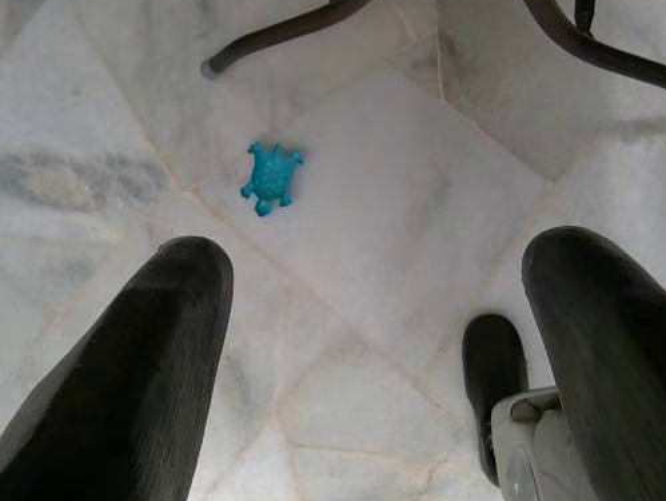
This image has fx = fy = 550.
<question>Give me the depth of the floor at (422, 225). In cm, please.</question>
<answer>66.4 cm.</answer>
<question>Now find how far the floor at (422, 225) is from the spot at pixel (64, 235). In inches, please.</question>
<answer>18.8 in.</answer>
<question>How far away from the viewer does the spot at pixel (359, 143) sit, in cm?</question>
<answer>68.4 cm.</answer>
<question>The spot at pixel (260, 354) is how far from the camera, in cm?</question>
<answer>68.3 cm.</answer>
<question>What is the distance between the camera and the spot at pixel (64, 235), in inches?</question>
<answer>29.0 in.</answer>
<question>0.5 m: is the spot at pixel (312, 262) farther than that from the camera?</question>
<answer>Yes.</answer>
